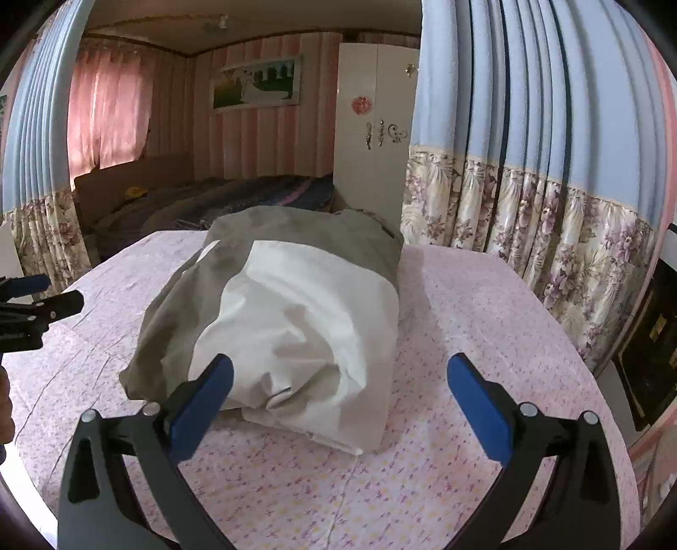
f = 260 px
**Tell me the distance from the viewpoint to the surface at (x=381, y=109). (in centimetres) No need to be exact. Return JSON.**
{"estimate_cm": 218}

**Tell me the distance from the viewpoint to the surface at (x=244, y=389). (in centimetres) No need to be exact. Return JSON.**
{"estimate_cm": 15}

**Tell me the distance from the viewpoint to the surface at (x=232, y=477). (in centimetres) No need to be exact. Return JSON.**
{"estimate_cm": 15}

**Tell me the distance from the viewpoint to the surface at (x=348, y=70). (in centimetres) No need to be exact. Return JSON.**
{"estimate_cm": 201}

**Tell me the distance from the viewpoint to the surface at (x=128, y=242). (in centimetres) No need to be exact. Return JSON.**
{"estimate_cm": 155}

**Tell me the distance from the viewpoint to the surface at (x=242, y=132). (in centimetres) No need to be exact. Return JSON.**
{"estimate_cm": 290}

